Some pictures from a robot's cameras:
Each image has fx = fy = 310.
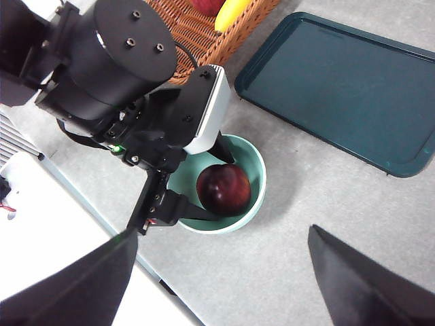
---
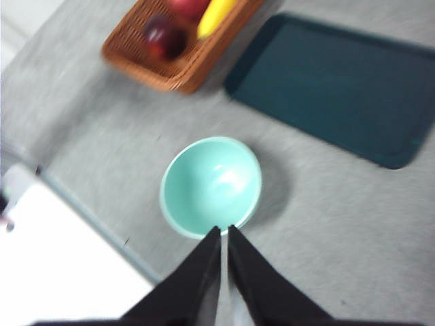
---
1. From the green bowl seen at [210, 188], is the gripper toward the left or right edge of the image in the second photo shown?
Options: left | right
right
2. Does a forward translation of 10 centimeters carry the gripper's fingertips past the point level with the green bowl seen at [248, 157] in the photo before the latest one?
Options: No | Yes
No
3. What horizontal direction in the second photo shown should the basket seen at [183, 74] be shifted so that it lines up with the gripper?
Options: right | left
right
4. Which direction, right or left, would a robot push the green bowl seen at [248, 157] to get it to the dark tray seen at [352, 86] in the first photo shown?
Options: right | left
right
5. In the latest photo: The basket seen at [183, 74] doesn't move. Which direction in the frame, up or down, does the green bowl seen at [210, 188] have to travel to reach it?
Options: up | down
up
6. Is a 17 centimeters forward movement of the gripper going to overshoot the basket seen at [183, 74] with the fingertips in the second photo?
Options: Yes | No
No
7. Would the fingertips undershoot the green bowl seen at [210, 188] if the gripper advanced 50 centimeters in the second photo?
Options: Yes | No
No
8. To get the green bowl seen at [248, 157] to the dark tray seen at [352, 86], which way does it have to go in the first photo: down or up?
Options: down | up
up
